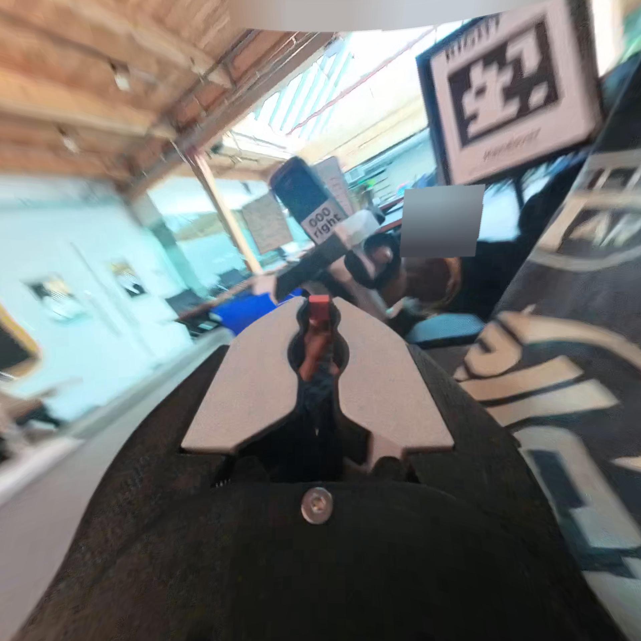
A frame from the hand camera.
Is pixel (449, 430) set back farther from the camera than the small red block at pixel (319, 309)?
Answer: No
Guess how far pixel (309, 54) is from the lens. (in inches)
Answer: Somewhere near 135 in.
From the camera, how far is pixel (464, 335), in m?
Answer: 0.39 m.
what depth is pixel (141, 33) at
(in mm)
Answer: Somewhere near 2520 mm.
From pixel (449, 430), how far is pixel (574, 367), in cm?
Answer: Looks like 12 cm.
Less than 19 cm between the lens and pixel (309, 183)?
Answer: No
